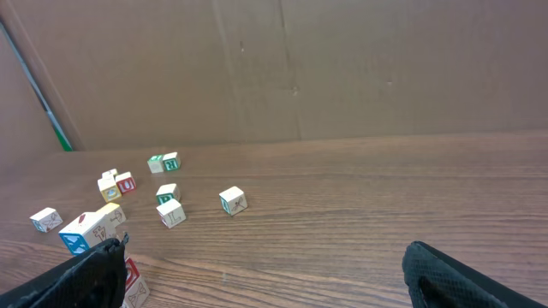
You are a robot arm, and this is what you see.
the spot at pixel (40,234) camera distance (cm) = 48.3
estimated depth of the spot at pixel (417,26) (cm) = 48.2
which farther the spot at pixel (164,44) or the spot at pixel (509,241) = spot at pixel (164,44)
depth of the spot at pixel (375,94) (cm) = 55.6
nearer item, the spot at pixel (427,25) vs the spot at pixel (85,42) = spot at pixel (427,25)
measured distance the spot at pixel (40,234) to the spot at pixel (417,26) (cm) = 75.4
